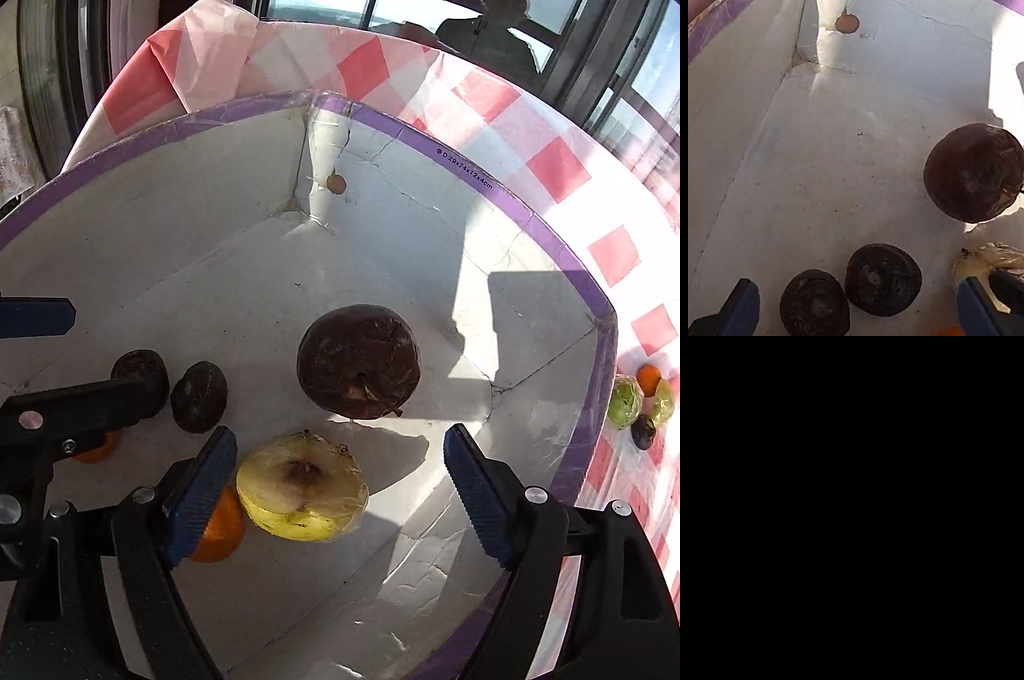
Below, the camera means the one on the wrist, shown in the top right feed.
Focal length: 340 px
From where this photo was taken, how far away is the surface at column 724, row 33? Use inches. That's 5.4 inches.
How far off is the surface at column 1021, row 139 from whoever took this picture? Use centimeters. The camera is 28.6 centimeters from the surface at column 1021, row 139.
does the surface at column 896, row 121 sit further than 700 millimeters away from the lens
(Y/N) N.
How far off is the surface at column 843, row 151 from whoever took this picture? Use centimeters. That's 24.1 centimeters.
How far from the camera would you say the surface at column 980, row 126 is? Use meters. I'd say 0.204 meters.
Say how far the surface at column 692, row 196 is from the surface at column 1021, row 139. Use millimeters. ~269 millimeters
